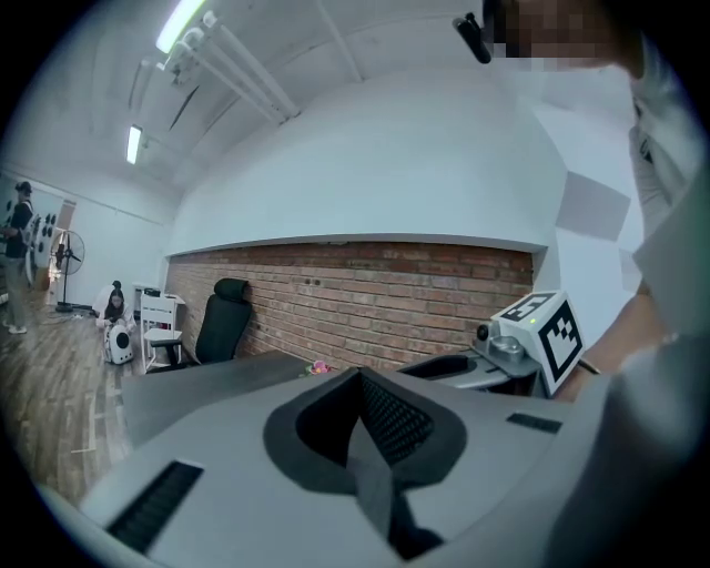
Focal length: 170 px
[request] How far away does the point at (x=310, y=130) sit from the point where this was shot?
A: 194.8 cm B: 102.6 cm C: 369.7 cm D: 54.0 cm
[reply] B
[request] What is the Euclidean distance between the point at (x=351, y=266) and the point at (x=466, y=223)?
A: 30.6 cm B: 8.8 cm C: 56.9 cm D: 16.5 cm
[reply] C
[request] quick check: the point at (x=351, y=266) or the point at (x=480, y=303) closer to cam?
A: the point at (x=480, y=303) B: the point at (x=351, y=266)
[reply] A
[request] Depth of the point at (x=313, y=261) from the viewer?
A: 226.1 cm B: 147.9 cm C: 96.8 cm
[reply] C
